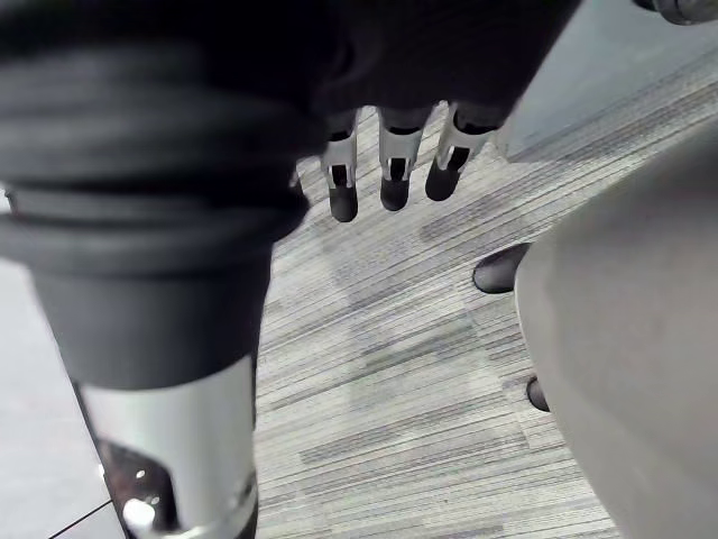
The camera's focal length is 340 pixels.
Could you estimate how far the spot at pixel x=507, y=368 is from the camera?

It's about 62.8 centimetres away.

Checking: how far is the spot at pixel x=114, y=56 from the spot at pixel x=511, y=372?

They're about 69.8 centimetres apart.

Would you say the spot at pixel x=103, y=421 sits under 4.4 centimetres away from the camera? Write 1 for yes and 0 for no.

0

